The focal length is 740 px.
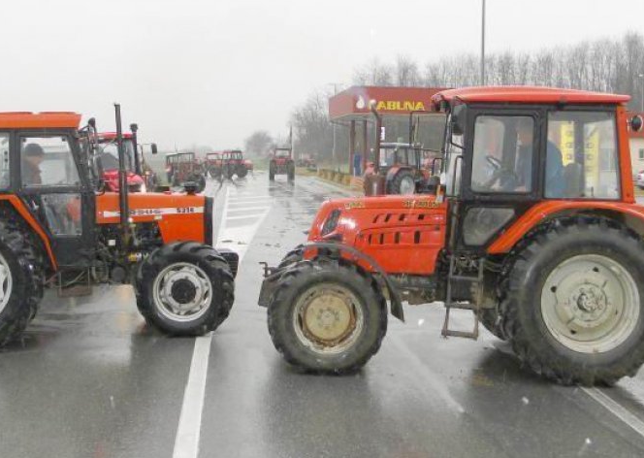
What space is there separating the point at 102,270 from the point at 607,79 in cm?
6684

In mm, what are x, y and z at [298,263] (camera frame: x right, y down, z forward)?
(-196, 284, 6139)

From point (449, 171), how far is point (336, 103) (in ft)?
116

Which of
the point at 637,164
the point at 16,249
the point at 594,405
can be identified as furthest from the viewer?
the point at 637,164

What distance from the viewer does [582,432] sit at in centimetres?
490

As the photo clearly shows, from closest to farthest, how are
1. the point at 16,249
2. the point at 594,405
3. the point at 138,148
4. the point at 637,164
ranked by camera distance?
the point at 594,405 < the point at 16,249 < the point at 138,148 < the point at 637,164

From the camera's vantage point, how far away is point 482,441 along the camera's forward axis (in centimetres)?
474

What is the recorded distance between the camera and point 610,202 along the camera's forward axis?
5.99 m

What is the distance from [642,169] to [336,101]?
24.9m

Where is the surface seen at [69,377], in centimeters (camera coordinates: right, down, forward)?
(-205, 121, 605)

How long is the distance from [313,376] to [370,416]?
3.16 feet

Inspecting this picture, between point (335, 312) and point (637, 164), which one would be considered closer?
point (335, 312)

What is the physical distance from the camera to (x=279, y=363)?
6.45 meters

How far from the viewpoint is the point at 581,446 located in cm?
466

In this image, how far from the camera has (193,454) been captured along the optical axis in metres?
4.48

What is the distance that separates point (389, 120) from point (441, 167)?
39890 mm

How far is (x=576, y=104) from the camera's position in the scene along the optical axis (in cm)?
593

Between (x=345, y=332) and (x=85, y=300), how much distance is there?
464cm

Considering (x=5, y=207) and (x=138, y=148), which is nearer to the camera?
(x=5, y=207)

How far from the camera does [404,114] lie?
3506 centimetres

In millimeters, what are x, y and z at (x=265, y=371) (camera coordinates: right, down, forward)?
(-475, 1189, 6238)

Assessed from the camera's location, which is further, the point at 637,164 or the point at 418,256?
the point at 637,164

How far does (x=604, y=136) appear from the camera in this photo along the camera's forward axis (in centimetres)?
597
